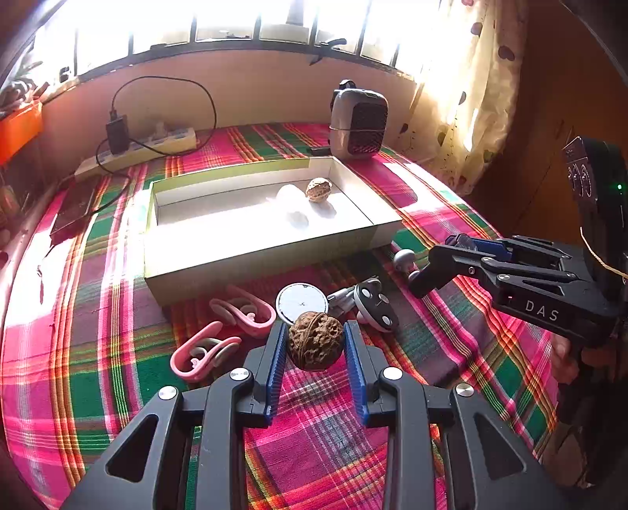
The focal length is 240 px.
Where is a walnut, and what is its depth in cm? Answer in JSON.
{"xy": [314, 339], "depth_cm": 10.7}
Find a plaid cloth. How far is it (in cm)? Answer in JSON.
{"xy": [310, 450], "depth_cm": 12.0}
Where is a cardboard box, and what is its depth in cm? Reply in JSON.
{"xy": [219, 227], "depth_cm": 23.4}
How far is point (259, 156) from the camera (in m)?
0.368
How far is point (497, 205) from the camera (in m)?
0.769
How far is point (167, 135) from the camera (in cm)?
35.3
